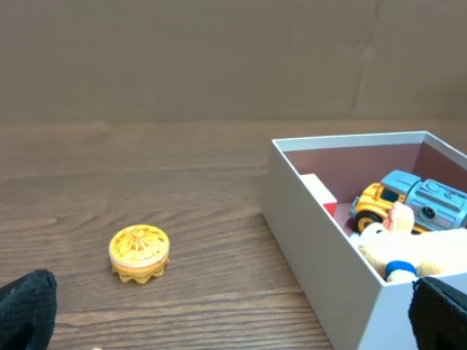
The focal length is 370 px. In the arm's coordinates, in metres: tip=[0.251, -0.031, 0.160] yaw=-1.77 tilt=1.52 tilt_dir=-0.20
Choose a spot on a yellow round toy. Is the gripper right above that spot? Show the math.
Yellow round toy: at (138, 248)
Going straight down, the gripper lands: below the image
Offset right in the image ≈ -0.072 m
Offset up in the image ≈ 0.172 m
Image right, in the arm's axes = (cos(yaw), sin(yaw)) = (cos(-1.77), sin(-1.77)) = (-0.198, -0.980)
Image up, in the arm's axes = (-sin(yaw), cos(yaw)) = (0.980, -0.198)
Move = offset right * image right + offset up * image up = -0.072 * (-0.198, -0.980) + 0.172 * (0.980, -0.198) = (0.183, 0.037) m
New position = tip + move = (0.251, -0.031) + (0.183, 0.037) = (0.434, 0.006) m
Length of the move = sqrt(0.183^2 + 0.037^2) = 0.187 m
Lined up (within 0.02 m)? 0.187 >= 0.02, so no
